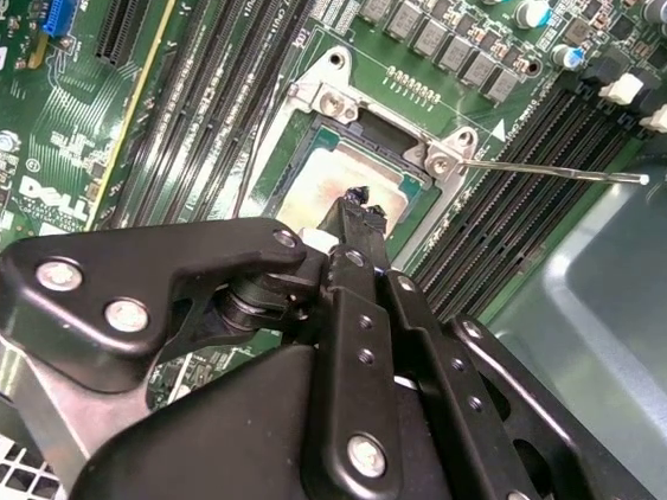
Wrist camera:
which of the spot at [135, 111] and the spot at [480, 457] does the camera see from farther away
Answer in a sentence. The spot at [135, 111] is the farther one.
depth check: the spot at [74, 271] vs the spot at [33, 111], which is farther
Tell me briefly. Probably the spot at [33, 111].
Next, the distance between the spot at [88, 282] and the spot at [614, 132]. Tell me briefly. 18.5 cm
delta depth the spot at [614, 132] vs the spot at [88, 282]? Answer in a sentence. The spot at [614, 132] is 10.8 cm farther back.
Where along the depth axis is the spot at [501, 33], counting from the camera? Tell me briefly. Somewhere near 16.2 cm.
